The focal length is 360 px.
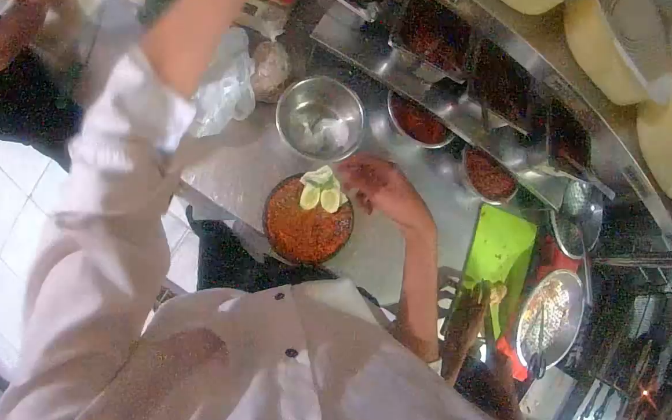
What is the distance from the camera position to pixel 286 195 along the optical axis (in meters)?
0.701

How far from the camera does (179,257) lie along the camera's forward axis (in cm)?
145.4

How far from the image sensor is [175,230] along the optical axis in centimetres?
148.0

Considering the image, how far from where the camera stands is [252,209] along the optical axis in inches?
28.25

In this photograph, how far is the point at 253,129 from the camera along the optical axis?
0.731m

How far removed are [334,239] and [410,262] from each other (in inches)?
10.69

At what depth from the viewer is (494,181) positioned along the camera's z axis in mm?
763

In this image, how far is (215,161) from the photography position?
2.323 feet

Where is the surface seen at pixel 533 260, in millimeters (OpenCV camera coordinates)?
(528, 148, 838)

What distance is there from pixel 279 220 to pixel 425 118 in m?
0.375

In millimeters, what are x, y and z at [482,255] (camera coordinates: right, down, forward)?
(358, 118, 814)

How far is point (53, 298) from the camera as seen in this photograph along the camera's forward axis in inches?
6.73

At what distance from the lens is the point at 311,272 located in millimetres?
731

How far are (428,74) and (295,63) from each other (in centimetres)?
27.4

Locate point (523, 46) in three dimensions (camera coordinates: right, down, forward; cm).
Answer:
(24.3, -18.7, 36.7)

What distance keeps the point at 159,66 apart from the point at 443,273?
740 millimetres
